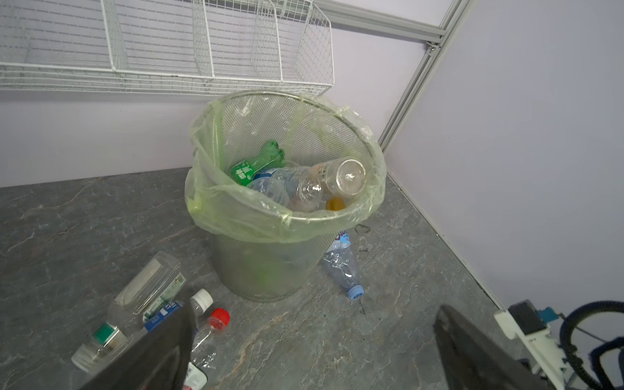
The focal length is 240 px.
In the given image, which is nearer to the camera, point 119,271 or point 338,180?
point 338,180

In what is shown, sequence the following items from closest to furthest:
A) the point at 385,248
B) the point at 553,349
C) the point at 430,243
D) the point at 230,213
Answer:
the point at 230,213
the point at 553,349
the point at 385,248
the point at 430,243

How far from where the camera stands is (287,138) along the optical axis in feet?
1.530

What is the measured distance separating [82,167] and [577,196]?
1.062 meters

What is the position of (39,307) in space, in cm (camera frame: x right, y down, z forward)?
(-41.9, 16.2, 37.1)

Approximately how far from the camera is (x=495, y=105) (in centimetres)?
61.6

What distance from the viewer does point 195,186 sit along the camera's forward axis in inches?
9.94

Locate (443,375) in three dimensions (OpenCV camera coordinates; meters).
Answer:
(0.254, 0.324, 0.481)

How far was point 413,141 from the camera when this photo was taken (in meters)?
0.838

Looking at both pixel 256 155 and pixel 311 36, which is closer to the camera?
pixel 256 155

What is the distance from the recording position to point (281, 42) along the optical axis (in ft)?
1.687

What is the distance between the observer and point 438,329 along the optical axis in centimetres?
9.5

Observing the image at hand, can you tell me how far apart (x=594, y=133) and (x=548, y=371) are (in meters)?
0.460

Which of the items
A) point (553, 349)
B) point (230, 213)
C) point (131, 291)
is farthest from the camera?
point (131, 291)

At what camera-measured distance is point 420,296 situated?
57.9 cm

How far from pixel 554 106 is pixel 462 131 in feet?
0.640

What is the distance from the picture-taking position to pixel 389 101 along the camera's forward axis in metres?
0.806

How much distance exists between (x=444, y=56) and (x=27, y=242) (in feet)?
3.418

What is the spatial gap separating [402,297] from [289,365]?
292 mm

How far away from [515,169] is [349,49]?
1.636 feet

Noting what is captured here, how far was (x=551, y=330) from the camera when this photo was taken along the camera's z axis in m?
0.314

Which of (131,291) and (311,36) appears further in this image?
(311,36)

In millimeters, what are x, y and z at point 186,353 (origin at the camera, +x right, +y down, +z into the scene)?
(-47, 55, 92)
